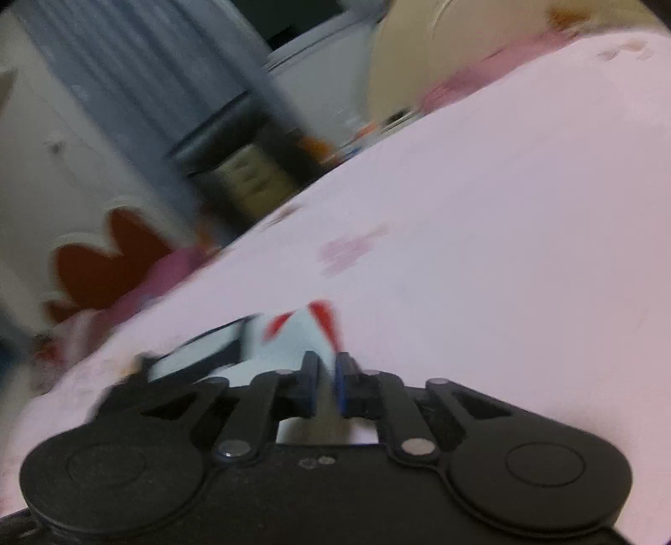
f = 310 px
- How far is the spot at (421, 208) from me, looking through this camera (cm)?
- ~20.8 cm
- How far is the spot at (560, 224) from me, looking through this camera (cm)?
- ~13.4 cm
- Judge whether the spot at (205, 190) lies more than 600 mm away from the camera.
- Yes
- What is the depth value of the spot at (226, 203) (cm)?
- ~117.3 cm
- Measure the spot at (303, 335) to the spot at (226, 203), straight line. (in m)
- ~1.131 m
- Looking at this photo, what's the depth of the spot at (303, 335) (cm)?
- ~17.8 cm
